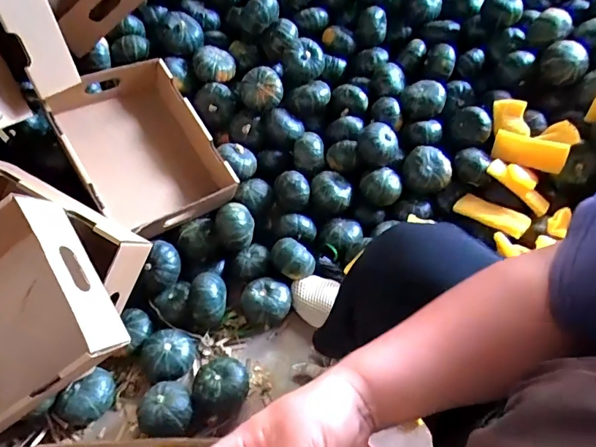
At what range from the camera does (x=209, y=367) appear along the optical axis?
76.5 centimetres

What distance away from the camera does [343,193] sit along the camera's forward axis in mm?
946

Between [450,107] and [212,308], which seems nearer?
[212,308]

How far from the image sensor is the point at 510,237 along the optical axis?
874 millimetres

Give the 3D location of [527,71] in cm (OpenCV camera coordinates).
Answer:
(52.5, -34.8, 101.7)

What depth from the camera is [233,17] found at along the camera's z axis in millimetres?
1144

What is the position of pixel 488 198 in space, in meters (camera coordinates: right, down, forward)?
(0.396, -0.052, 0.926)

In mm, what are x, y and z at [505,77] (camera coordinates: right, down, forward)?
(478, -337, 1029)

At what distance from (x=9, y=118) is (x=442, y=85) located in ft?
2.861

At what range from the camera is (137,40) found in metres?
1.046

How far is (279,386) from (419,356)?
527mm

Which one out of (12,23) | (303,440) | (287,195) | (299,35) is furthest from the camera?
(299,35)

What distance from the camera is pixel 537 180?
0.888 metres

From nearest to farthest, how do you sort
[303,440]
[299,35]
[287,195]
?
[303,440], [287,195], [299,35]

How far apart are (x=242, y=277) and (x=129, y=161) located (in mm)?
344

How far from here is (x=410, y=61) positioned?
42.48 inches

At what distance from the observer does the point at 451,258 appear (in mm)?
463

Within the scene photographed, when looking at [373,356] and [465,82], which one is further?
[465,82]

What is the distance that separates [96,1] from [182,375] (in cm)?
78.1

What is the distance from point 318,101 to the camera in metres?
1.043

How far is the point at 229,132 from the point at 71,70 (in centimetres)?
35.1

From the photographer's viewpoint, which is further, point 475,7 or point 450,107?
point 475,7

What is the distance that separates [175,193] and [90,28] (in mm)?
398
